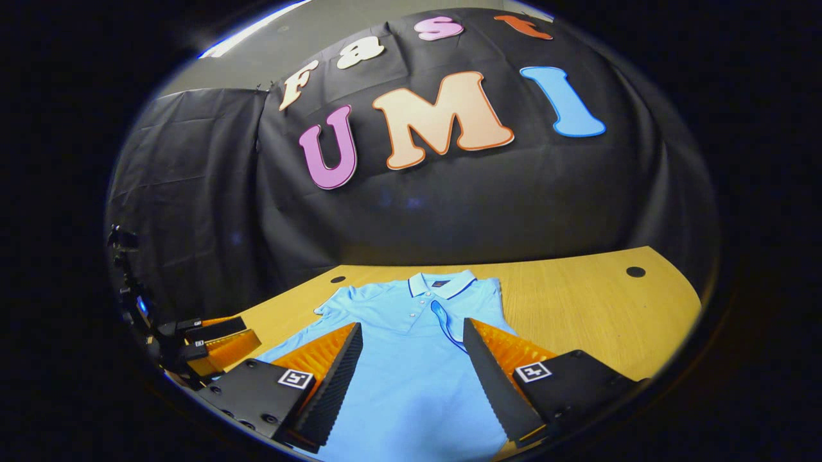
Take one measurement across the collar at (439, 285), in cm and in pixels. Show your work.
True span: about 15.3 cm
Edges: (409, 287), (471, 283)
Span in the image = sqrt((471 - 409)^2 + (287 - 283)^2) = 62 px
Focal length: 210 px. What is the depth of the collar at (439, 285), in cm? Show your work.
Distance from the camera = focal length * true span / span in the image = 210 * 15.3 / 62 = 51.8 cm
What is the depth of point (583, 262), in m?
0.384
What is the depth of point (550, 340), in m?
0.214
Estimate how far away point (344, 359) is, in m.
0.094
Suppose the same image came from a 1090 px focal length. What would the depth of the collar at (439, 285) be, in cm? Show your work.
Distance from the camera = focal length * true span / span in the image = 1090 * 15.3 / 62 = 269.0 cm
